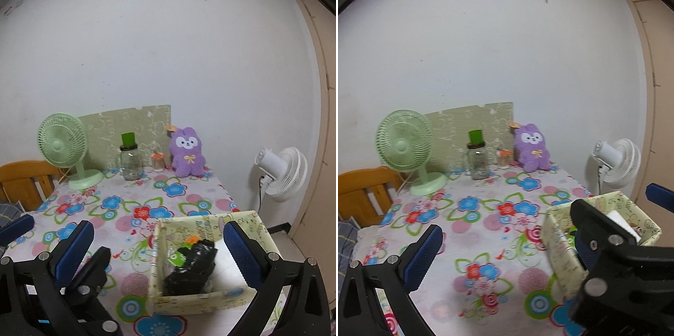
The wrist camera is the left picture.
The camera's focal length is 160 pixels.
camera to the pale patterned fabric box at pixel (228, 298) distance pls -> approximately 13.7 centimetres
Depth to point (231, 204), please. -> approximately 45.5 centimetres
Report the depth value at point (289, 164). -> approximately 59.2 centimetres
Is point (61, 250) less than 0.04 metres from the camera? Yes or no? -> no
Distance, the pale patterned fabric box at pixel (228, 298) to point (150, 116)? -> approximately 69.0 centimetres
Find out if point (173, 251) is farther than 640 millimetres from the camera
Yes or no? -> no
